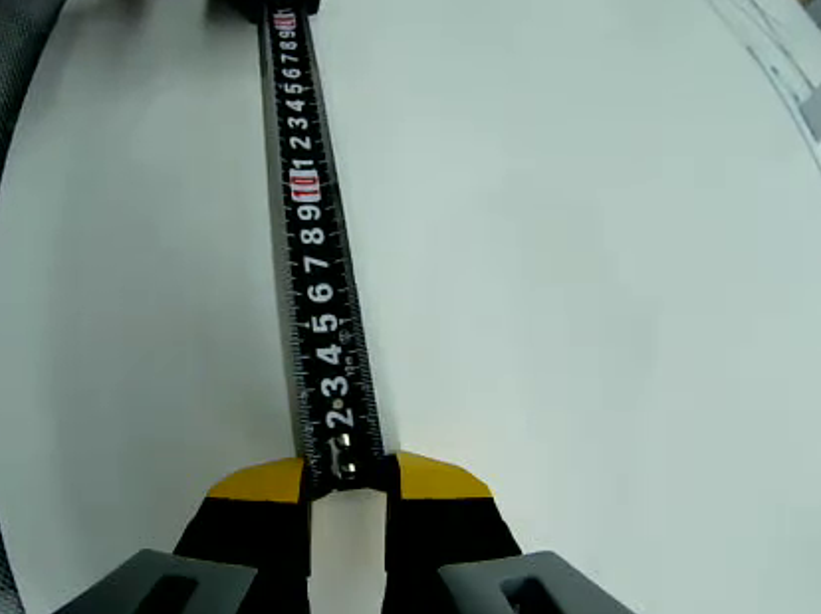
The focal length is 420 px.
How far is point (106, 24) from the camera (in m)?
0.200
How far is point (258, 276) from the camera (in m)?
0.145
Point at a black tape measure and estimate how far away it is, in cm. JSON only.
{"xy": [342, 448], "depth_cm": 10.7}
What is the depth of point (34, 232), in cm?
15.3
